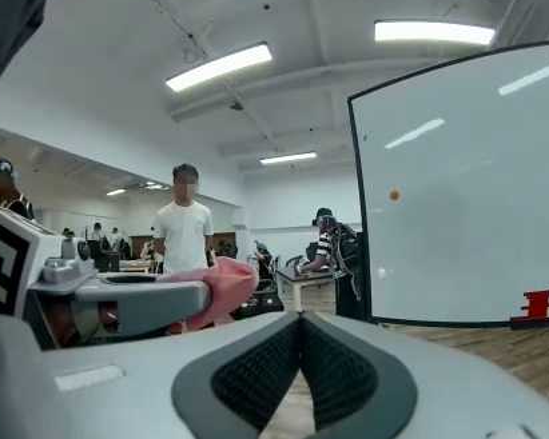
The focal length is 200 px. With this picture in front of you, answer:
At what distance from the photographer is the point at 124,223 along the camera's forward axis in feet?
17.873

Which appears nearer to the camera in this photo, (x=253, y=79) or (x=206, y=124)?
(x=253, y=79)

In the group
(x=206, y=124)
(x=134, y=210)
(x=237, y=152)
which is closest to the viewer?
(x=206, y=124)

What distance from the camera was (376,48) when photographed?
1.937 m

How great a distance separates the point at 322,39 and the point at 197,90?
6.869ft

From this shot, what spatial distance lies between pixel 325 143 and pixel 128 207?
18.868ft

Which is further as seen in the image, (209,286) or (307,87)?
(307,87)

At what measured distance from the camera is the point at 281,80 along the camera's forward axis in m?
2.625

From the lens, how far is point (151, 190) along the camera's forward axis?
5288 mm

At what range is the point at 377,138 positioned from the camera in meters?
0.647

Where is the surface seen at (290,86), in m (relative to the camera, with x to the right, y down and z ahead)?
(0.196, -1.991, 2.667)

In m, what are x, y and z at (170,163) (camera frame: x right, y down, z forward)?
(-1.983, -1.039, 3.593)

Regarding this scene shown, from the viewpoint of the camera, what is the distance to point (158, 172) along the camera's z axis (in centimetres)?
334.5

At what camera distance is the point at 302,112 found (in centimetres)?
348.1

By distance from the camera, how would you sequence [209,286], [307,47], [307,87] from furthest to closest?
1. [307,87]
2. [307,47]
3. [209,286]

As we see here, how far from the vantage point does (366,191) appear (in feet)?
2.207

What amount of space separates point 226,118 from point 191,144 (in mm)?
989

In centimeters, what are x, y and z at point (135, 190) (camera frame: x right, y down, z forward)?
(-408.4, -82.7, 540.1)

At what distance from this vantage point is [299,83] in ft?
8.569

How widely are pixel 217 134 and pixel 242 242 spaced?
2.909 m

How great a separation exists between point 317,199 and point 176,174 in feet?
13.168

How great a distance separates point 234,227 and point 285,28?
4.773 meters
